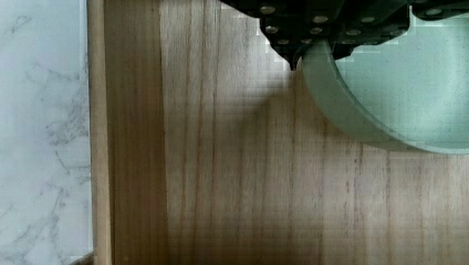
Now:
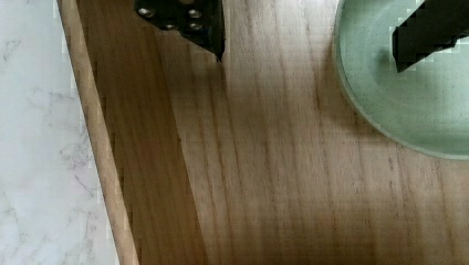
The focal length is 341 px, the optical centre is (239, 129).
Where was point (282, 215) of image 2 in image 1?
[245, 217]
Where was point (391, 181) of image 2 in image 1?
[345, 202]
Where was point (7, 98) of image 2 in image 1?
[6, 67]
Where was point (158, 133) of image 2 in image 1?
[147, 120]
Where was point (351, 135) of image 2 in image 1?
[317, 154]
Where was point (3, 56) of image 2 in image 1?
[12, 29]
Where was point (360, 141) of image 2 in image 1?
[324, 161]
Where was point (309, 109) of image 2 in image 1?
[285, 126]
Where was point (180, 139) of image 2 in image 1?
[165, 132]
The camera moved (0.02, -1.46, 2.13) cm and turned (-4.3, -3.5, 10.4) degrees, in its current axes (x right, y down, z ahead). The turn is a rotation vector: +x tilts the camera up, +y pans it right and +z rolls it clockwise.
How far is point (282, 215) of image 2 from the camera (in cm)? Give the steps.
Same point in image 1: (245, 217)
Lens distortion: small
Without the rotation = (245, 217) rotated by (4.3, 3.5, -10.4) degrees = (279, 186)
Disparity in y = 186 − 215 = -29 px
Pixels from centre = 186 − 129 = 57 px
Depth = (focal length × move down − pixels from centre × move ahead) ÷ disparity = (341 × (-1.46) − 57 × 2.13) ÷ (-29) = (-497.86 − 121.41) ÷ (-29) = -619.27 ÷ (-29) = 21.4 cm
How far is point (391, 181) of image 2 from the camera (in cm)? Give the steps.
Same point in image 1: (345, 202)
Lens distortion: small
Without the rotation = (345, 202) rotated by (4.3, 3.5, -10.4) degrees = (376, 155)
Disparity in y = 155 − 181 = -26 px
Pixels from centre = 155 − 129 = 26 px
Depth = (focal length × move down − pixels from centre × move ahead) ÷ disparity = (341 × (-1.46) − 26 × 2.13) ÷ (-26) = (-497.86 − 55.38) ÷ (-26) = -553.24 ÷ (-26) = 21.3 cm
